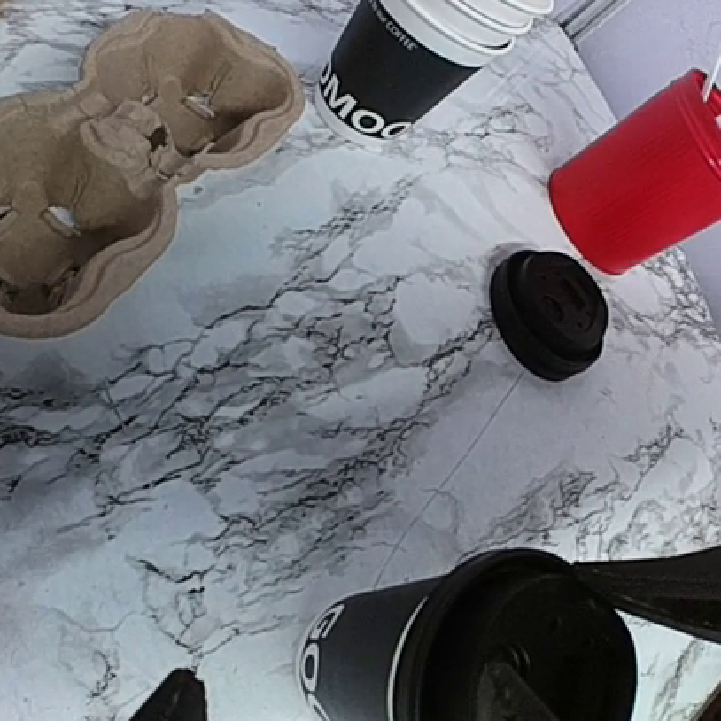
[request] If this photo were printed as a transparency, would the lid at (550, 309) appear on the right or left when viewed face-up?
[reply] right
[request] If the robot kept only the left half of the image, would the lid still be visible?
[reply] no
